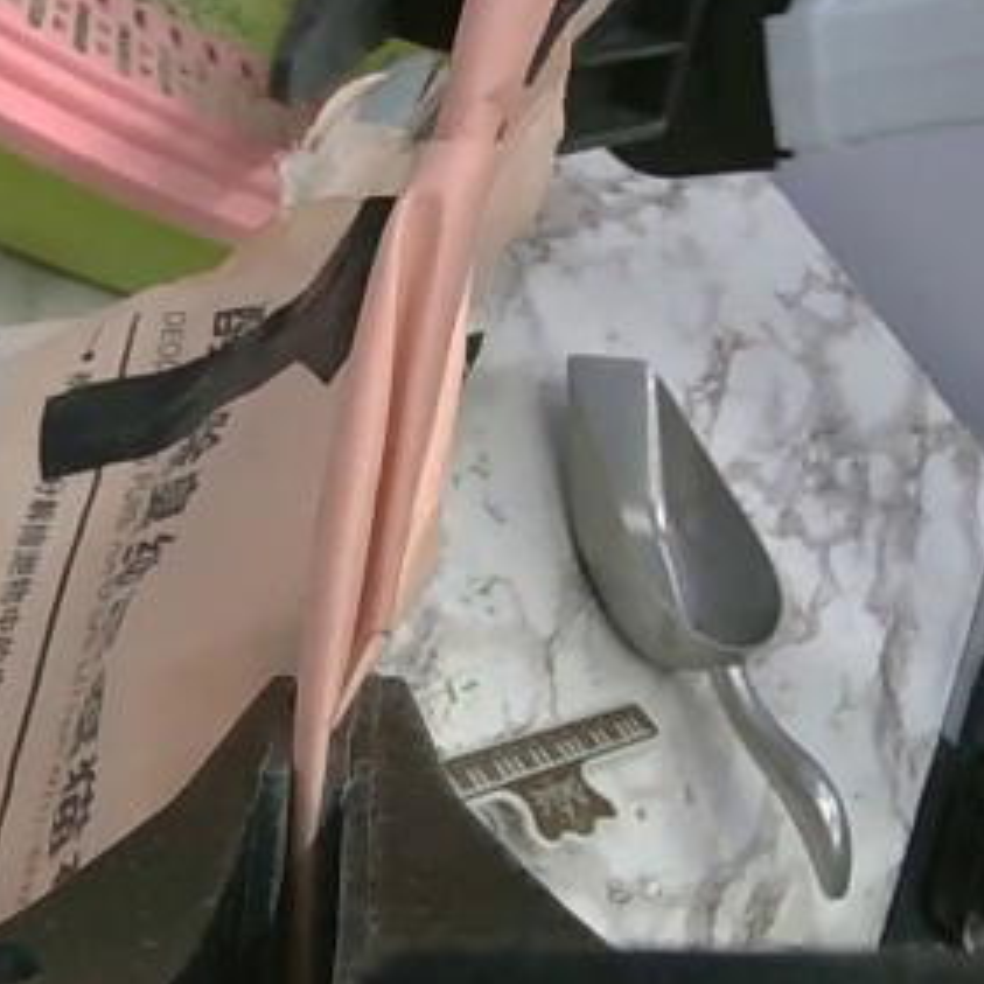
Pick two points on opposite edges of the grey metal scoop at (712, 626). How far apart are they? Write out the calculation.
True span ~ 23.3 cm
Opposite edges: (568, 373), (849, 865)
Span in the image = sqrt((849 - 568)**2 + (865 - 373)**2) = 567 px
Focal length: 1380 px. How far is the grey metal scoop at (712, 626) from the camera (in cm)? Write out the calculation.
Depth = focal length * true span / span in the image = 1380 * 23.3 / 567 = 56.7 cm
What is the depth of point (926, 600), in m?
0.72
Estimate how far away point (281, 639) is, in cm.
15.7
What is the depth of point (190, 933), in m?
0.08
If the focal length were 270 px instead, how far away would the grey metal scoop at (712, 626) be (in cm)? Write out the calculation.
Depth = focal length * true span / span in the image = 270 * 23.3 / 567 = 11.1 cm
